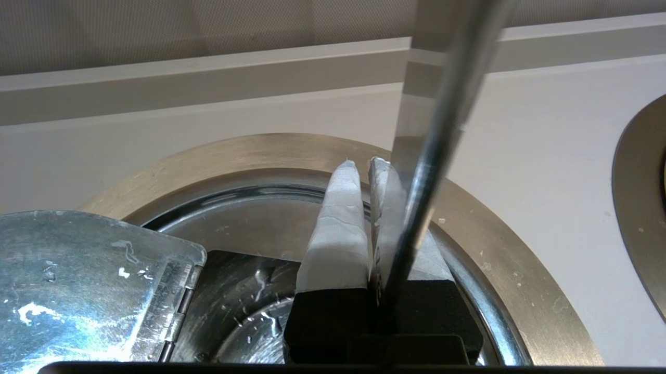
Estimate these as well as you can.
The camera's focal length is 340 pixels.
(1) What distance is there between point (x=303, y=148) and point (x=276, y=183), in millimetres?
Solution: 28 millimeters.
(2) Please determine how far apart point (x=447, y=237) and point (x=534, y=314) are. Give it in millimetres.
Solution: 55 millimeters.
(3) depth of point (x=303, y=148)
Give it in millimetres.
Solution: 210 millimeters.
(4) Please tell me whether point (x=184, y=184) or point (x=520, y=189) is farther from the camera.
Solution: Point (x=520, y=189).
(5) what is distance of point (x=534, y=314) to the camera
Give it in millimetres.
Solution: 163 millimeters.
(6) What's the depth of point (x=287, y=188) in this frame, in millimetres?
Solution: 200 millimeters.
